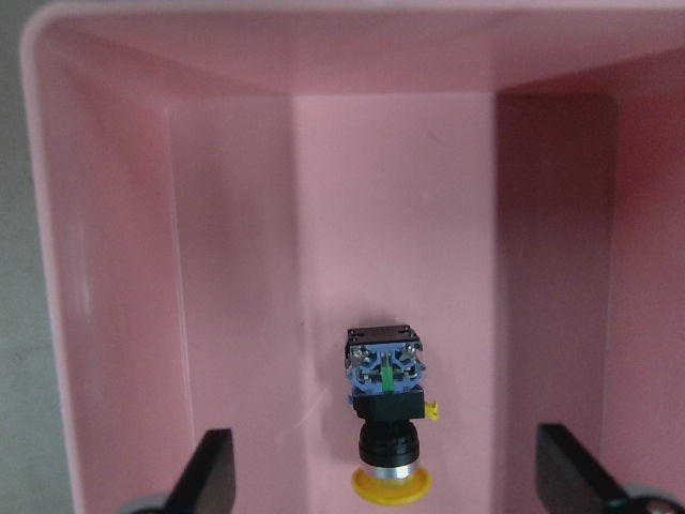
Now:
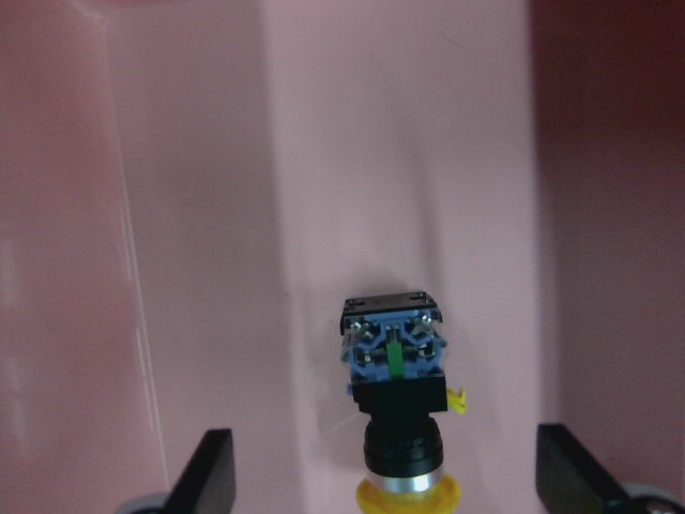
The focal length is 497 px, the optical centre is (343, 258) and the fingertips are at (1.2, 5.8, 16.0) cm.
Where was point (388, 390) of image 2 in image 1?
[381, 401]
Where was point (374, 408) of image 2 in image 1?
[368, 415]
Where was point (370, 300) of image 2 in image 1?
[368, 331]
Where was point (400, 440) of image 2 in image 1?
[388, 439]
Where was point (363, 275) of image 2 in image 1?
[362, 310]
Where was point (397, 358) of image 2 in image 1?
[388, 377]
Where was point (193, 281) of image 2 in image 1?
[228, 310]
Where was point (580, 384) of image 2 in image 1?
[524, 399]
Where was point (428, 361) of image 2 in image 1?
[411, 380]
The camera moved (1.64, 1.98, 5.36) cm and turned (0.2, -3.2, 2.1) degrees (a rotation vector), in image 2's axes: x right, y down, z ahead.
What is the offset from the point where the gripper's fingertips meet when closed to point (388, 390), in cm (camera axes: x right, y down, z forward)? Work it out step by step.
Match in image 1: (381, 401)
Lens distortion: small
With the camera's turn undone = (381, 401) rotated by (-0.2, 3.2, -2.1) degrees = (414, 402)
Disparity in x = 414 - 388 = 26 px
Pixels from centre = 414 - 343 = 71 px
Depth = (focal length * move right - pixels from centre * move ahead) / disparity = (497 * 1.64 - 71 * 5.36) / 26 = (815.08 - 380.56) / 26 = 434.52 / 26 = 16.7 cm
Right of the camera = (x - centre x) * depth / focal length = (388 - 343) * 16.7 / 497 = 1.5 cm
Down from the camera = (y - centre y) * depth / focal length = (390 - 258) * 16.7 / 497 = 4.4 cm
From the fingertips = (right, down, depth) - fingertips = (1.5, 4.4, 16.7) - (1.2, 5.8, 16.0) = (0.3, -1.4, 0.7) cm
Would closing now pinch that exact spot? maybe
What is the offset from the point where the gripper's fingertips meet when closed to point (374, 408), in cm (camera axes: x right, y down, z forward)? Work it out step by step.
Match in image 1: (368, 415)
Lens distortion: small
With the camera's turn undone = (368, 415) rotated by (-0.2, 3.2, -2.1) degrees = (402, 416)
Disparity in x = 402 - 374 = 28 px
Pixels from centre = 402 - 343 = 59 px
Depth = (focal length * move right - pixels from centre * move ahead) / disparity = (497 * 1.64 - 59 * 5.36) / 28 = (815.08 - 316.24) / 28 = 498.84 / 28 = 17.8 cm
Right of the camera = (x - centre x) * depth / focal length = (374 - 343) * 17.8 / 497 = 1.1 cm
Down from the camera = (y - centre y) * depth / focal length = (408 - 258) * 17.8 / 497 = 5.4 cm
From the fingertips = (right, down, depth) - fingertips = (1.1, 5.4, 17.8) - (1.2, 5.8, 16.0) = (-0.1, -0.4, 1.8) cm
Would closing now pinch that exact spot? no
